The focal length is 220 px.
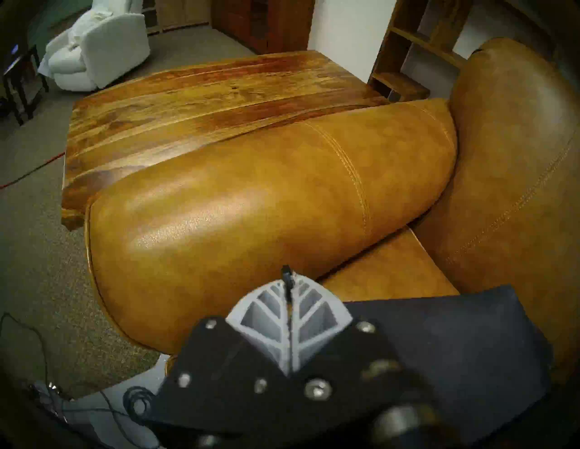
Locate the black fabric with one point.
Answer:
(455,344)

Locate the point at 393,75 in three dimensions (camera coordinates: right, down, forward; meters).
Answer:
(0.712, -0.965, 1.327)

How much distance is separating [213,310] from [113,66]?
2213mm

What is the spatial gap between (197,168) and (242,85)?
2.221 ft

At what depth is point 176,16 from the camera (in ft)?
7.687

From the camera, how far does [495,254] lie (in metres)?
0.350

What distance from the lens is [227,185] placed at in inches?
10.23

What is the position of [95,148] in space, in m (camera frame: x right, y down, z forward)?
(-0.538, -0.200, 0.535)

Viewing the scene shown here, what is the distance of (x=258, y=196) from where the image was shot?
0.860 ft

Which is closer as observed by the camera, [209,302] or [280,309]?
[280,309]

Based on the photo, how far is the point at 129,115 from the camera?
62.6 centimetres

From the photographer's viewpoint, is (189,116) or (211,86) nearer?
(189,116)

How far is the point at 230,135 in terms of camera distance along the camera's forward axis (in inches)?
24.33

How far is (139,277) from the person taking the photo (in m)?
0.210

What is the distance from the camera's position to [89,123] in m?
0.591

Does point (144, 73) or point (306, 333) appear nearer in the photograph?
point (306, 333)

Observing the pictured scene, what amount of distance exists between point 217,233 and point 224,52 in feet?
8.377

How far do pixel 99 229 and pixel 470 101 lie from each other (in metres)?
0.674
